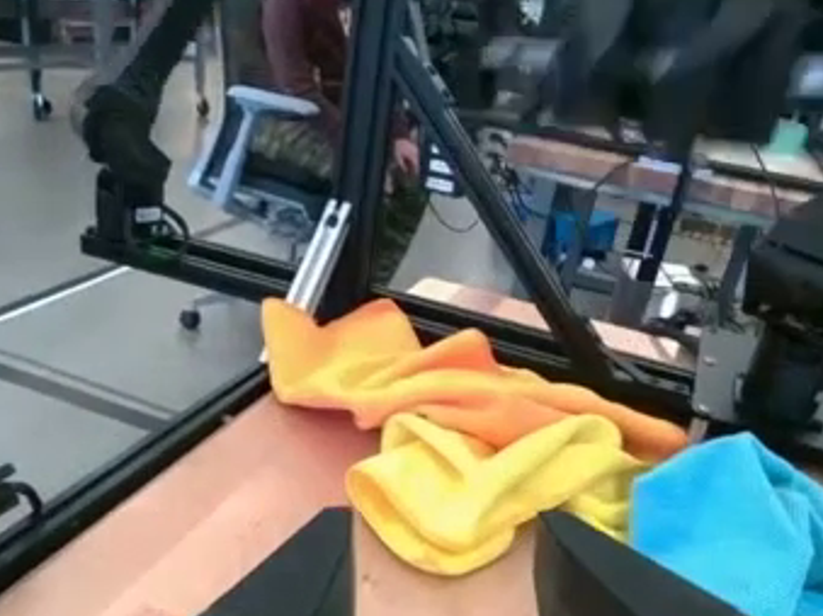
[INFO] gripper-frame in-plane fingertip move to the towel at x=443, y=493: right by 25 mm, then down by 135 mm
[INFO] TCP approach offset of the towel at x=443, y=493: 299 mm
